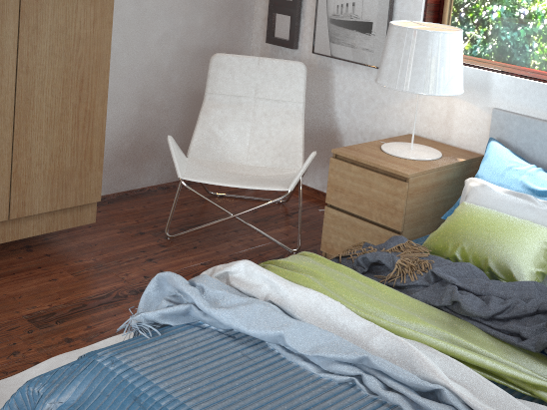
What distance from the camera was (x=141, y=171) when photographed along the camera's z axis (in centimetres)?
477

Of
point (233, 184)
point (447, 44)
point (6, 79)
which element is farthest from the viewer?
point (233, 184)

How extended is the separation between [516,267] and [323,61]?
6.41ft

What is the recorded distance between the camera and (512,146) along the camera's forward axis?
397 centimetres

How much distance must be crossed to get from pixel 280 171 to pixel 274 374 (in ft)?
6.39

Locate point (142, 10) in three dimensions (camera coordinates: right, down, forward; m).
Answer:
(-0.69, -1.00, 4.44)

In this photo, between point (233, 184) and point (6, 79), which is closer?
point (6, 79)

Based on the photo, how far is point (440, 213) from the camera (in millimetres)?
3946

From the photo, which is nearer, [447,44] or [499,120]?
[447,44]

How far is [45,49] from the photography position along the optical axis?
344 centimetres

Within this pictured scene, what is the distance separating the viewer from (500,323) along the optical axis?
8.88ft

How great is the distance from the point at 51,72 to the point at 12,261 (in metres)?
0.83

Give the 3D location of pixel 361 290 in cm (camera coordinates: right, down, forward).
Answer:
(28, 27, 287)

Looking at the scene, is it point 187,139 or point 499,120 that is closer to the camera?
point 499,120

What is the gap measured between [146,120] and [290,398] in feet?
8.51

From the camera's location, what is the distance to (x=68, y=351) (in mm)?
3120

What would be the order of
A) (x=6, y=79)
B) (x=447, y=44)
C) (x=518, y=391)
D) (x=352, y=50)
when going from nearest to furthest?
1. (x=518, y=391)
2. (x=6, y=79)
3. (x=447, y=44)
4. (x=352, y=50)

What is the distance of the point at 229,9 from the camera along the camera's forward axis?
4869 mm

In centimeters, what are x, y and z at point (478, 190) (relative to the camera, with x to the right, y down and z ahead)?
(84, -6, 360)

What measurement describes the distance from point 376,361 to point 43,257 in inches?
74.3

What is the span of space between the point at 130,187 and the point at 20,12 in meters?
1.60

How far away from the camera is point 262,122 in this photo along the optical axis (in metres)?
4.45

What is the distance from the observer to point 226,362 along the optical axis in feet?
8.30
